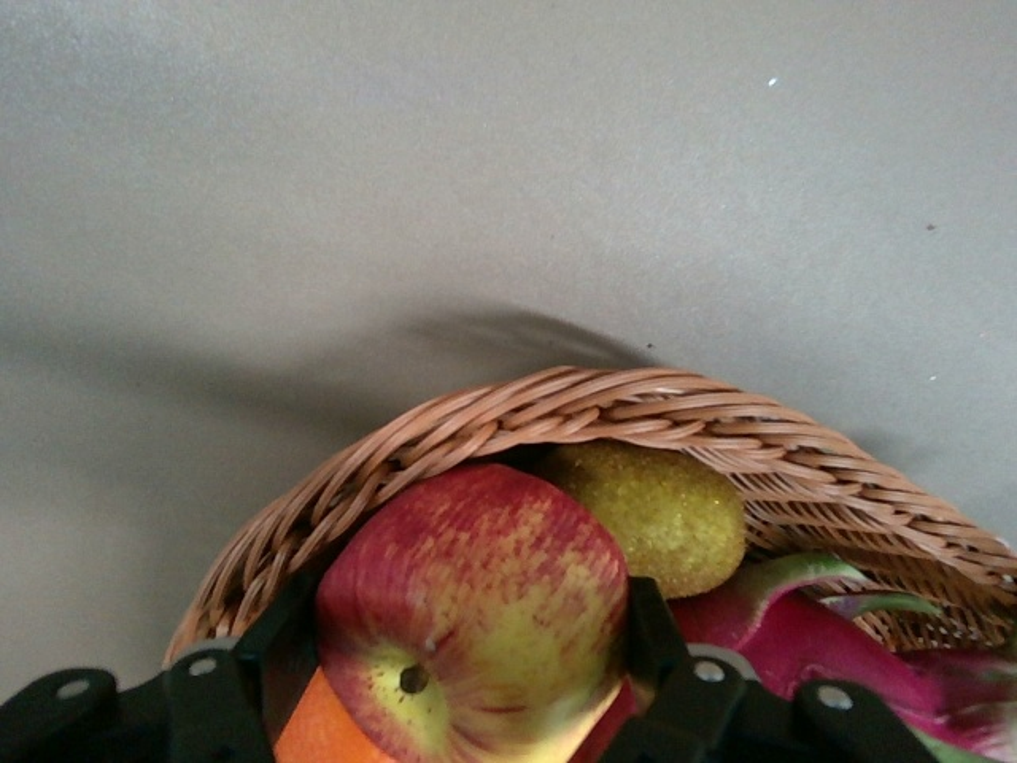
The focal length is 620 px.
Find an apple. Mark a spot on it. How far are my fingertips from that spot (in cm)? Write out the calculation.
Where the fingertips would meet: pixel (474, 621), depth ≈ 16.4 cm
Apple: pixel (471, 604), depth ≈ 11.8 cm
Forward = object depth − fingertip depth = 11.8 − 16.4 = -4.6 cm
Right of the fingertips ≈ 0.2 cm
Down from the fingertips ≈ -2.1 cm
Straight-line distance = √(forward² + right² + down²) = √((-4.6)² + 0.2² + (-2.1)²) = 5.1 cm
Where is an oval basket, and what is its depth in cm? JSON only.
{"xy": [817, 493], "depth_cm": 18.5}
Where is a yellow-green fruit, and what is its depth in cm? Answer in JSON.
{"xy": [669, 509], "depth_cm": 16.9}
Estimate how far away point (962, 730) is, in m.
0.174
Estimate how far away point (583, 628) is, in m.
0.122
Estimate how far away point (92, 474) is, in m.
0.206
